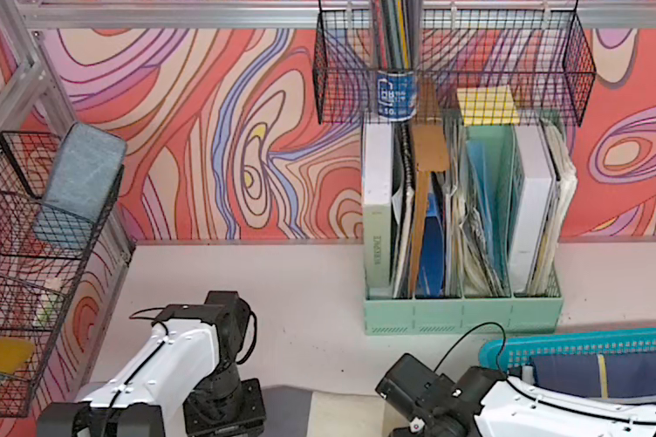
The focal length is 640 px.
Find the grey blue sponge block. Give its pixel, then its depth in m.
(89, 160), 0.822 m
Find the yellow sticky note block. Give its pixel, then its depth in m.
(478, 105), 0.931 m
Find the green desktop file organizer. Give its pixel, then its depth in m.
(462, 228), 0.948 m
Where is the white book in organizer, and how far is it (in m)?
(538, 174), 0.953 m
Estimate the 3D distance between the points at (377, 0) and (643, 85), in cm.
50.2
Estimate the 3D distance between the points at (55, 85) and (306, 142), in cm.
39.0
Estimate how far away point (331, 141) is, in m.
1.104
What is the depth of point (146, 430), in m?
0.490
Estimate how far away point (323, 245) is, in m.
1.261
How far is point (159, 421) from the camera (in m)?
0.507
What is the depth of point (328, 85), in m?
0.919
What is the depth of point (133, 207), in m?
1.195
